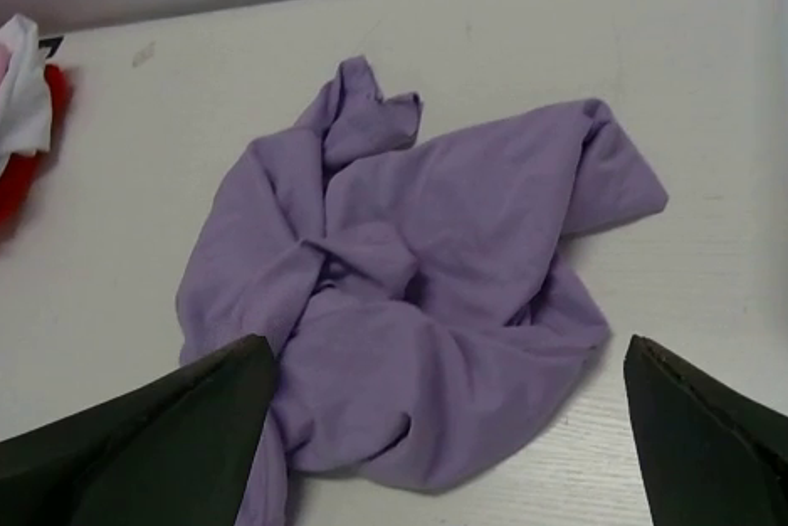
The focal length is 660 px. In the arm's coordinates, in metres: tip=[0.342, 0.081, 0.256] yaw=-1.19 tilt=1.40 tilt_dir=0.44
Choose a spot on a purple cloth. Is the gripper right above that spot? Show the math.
Purple cloth: at (432, 328)
Going straight down, the gripper lands at: (615, 517)
Gap right in the picture ≈ -0.088 m
Gap up in the picture ≈ 0.101 m
Picture right, in the arm's axes = (cos(yaw), sin(yaw)) = (cos(-1.19), sin(-1.19)) = (0.372, -0.928)
Picture up, in the arm's axes = (-sin(yaw), cos(yaw)) = (0.928, 0.372)
Move = gap right · picture right + gap up · picture up = -0.088 · (0.372, -0.928) + 0.101 · (0.928, 0.372) = (0.061, 0.119) m
Goal = tip + move = (0.342, 0.081) + (0.061, 0.119) = (0.403, 0.200) m
Length of the move = √(0.061² + 0.119²) = 0.134 m
Lined up (within 0.02 m)? 0.134 ≥ 0.02, so no
